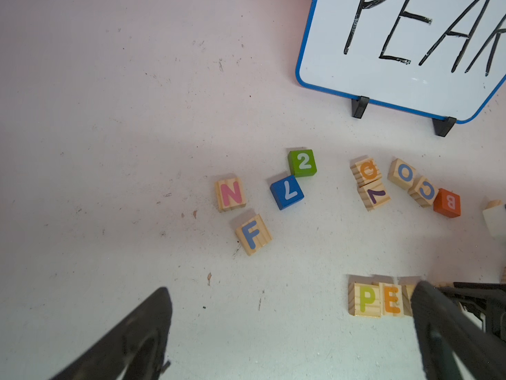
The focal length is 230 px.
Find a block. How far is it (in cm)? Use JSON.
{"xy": [286, 192], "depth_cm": 26.6}
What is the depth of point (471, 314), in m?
0.247
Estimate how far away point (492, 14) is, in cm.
28.1
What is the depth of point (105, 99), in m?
0.270
